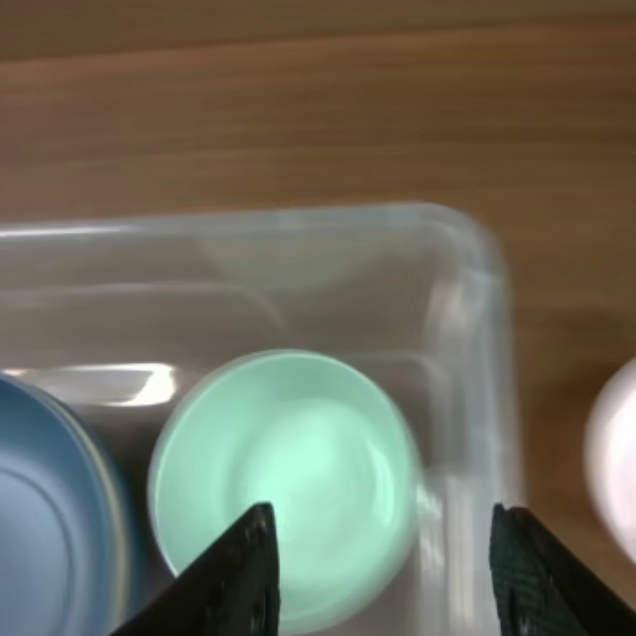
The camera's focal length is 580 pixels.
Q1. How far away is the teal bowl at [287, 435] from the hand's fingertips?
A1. 19.8 centimeters

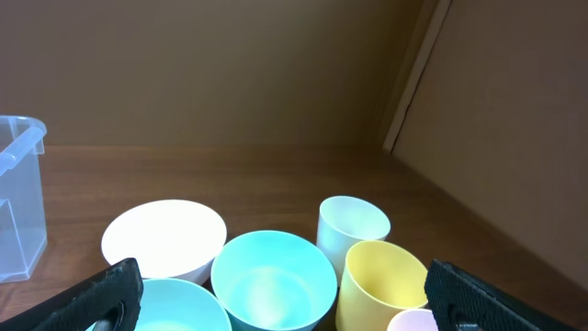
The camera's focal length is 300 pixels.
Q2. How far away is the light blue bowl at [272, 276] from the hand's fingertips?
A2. 25.9 centimeters

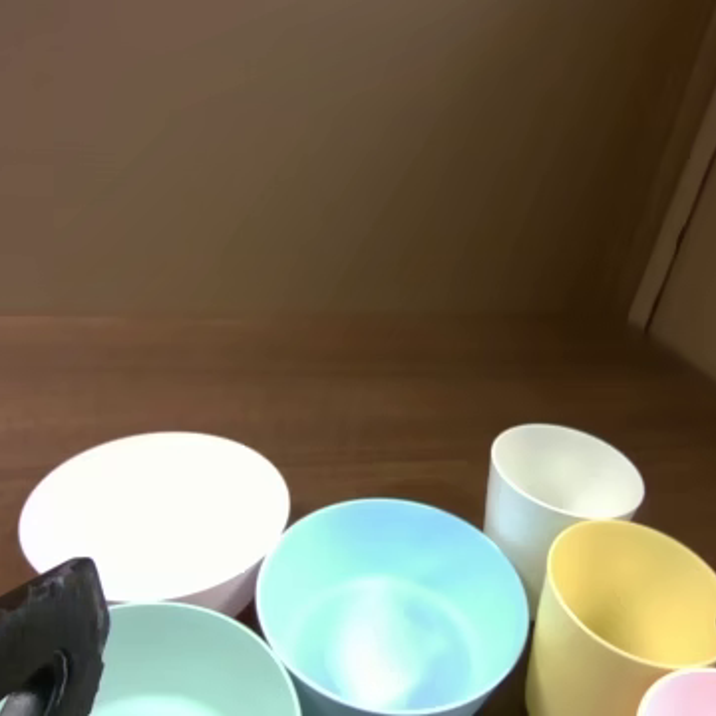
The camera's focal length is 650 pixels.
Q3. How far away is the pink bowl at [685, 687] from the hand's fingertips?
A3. 17.3 centimeters

